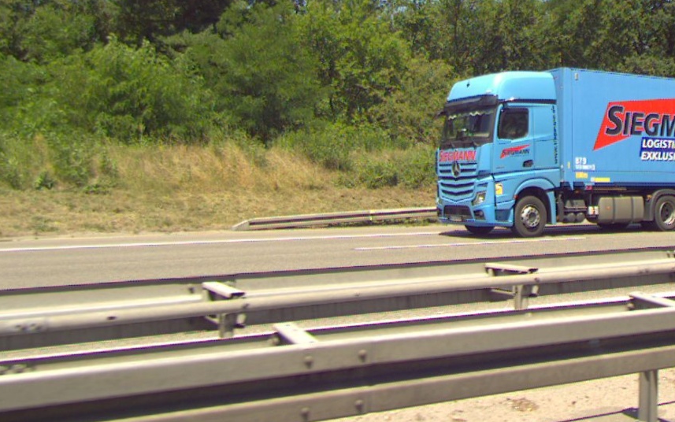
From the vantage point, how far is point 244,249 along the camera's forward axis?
46.3ft

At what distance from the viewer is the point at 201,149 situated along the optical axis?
25.9 m

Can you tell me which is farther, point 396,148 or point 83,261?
point 396,148

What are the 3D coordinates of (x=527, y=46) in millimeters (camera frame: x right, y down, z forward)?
(11505, -9606, 45534)

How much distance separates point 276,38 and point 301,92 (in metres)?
2.44

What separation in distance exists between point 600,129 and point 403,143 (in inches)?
421

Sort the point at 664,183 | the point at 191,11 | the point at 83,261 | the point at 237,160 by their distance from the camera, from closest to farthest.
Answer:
the point at 83,261 < the point at 664,183 < the point at 237,160 < the point at 191,11

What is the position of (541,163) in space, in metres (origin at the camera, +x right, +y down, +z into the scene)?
(4.97, -1.09, 18.38)

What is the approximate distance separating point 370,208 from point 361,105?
15.9 metres

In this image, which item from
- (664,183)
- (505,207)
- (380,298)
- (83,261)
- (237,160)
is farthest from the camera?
(237,160)

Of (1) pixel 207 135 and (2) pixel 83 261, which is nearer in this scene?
(2) pixel 83 261

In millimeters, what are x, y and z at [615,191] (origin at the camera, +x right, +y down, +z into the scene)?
(7251, -454, 19539)

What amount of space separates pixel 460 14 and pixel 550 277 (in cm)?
4684

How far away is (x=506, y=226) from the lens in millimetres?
19983

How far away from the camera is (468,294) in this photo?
541cm

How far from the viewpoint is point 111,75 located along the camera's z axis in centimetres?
2706

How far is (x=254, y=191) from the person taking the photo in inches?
973

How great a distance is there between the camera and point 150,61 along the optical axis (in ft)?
85.9

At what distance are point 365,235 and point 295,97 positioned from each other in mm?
17879

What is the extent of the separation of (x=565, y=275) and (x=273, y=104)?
29169mm

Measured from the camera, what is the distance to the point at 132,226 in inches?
828

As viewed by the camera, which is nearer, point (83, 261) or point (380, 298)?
point (380, 298)

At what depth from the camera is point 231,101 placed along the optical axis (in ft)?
109
